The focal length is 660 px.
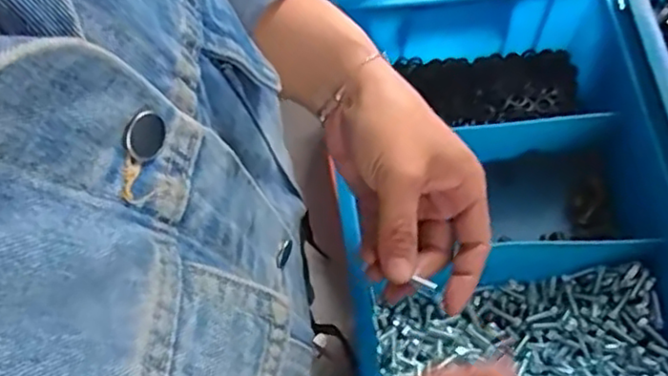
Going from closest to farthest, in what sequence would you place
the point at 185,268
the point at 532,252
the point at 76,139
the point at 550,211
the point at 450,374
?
the point at 76,139
the point at 185,268
the point at 450,374
the point at 532,252
the point at 550,211

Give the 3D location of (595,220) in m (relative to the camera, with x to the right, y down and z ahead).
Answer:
(0.212, 0.028, 0.539)

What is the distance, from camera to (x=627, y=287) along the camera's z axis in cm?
49.8

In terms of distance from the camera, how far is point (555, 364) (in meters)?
0.490

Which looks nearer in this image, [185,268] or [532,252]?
[185,268]

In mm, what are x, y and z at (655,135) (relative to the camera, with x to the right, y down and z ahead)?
(229, -37, 480)

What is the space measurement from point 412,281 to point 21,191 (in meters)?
0.238

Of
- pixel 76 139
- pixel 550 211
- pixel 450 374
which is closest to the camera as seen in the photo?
pixel 76 139

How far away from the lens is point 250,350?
23.7cm

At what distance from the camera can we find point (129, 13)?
0.220 metres

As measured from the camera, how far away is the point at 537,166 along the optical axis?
22.80 inches

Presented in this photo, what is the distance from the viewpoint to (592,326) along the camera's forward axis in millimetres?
501

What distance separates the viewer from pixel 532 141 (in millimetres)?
585

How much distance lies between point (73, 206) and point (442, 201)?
238mm

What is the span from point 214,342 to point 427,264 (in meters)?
0.196

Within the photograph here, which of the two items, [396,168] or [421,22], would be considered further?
[421,22]

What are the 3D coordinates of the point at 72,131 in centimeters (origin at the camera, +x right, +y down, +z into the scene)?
(-7.3, -1.6, 18.5)

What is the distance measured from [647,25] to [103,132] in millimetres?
445

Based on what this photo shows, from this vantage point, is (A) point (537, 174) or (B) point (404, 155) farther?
(A) point (537, 174)

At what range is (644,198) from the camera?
501mm

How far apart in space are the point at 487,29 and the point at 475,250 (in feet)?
0.901

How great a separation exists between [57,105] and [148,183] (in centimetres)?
4.3

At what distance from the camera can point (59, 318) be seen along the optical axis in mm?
180
